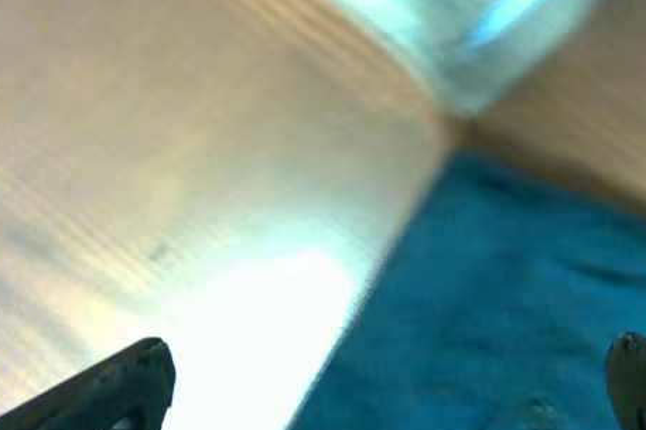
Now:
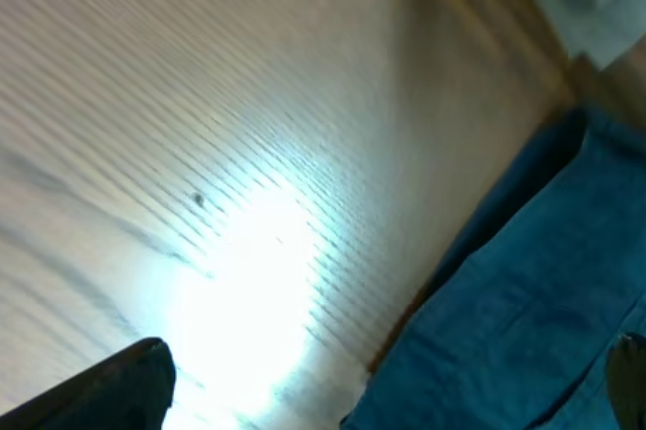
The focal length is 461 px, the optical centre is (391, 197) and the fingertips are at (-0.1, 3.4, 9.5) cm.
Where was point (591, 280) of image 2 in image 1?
[488, 306]
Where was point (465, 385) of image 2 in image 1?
[391, 419]
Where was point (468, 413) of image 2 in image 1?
out of view
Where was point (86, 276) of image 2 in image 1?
[66, 322]
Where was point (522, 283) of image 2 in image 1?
[422, 311]
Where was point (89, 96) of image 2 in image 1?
[79, 171]
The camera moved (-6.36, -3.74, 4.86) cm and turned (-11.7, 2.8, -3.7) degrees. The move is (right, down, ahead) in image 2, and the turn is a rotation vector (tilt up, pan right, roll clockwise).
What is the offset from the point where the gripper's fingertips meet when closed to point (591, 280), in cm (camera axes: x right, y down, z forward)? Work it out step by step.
Same point in image 1: (488, 306)
Lens distortion: small
Corrected for the turn = (488, 306) rotated by (11.7, -2.8, 3.7) degrees = (458, 214)
Shift in x = 458 − 591 = -133 px
Pixels from centre = 458 − 391 = 67 px
Depth = (focal length × move right − pixels from centre × move ahead) ÷ shift = (461 × (-6.36) − 67 × 4.86) ÷ (-133) = (-2931.96 − 325.62) ÷ (-133) = -3257.58 ÷ (-133) = 24.5 cm
Right of the camera = (x − centre x) × depth ÷ focal length = (591 − 391) × 24.5 ÷ 461 = 10.6 cm
Down from the camera = (y − centre y) × depth ÷ focal length = (280 − 197) × 24.5 ÷ 461 = 4.4 cm
From the fingertips = (right, down, depth) − fingertips = (10.6, 4.4, 24.5) − (-0.1, 3.4, 9.5) = (10.7, 1.0, 15.0) cm
Would closing now pinch that exact spot? no
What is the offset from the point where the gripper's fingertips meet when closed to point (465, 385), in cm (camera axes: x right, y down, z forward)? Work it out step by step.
Same point in image 1: (391, 419)
Lens distortion: small
Corrected for the turn = (391, 419) rotated by (11.7, -2.8, 3.7) degrees = (359, 311)
Shift in x = 359 − 465 = -106 px
Pixels from centre = 359 − 391 = -32 px
Depth = (focal length × move right − pixels from centre × move ahead) ÷ shift = (461 × (-6.36) − (-32) × 4.86) ÷ (-106) = (-2931.96 − (-155.52)) ÷ (-106) = -2776.44 ÷ (-106) = 26.2 cm
Right of the camera = (x − centre x) × depth ÷ focal length = (465 − 391) × 26.2 ÷ 461 = 4.2 cm
Down from the camera = (y − centre y) × depth ÷ focal length = (385 − 197) × 26.2 ÷ 461 = 10.7 cm
From the fingertips = (right, down, depth) − fingertips = (4.2, 10.7, 26.2) − (-0.1, 3.4, 9.5) = (4.3, 7.3, 16.7) cm
Would closing now pinch that exact spot? no
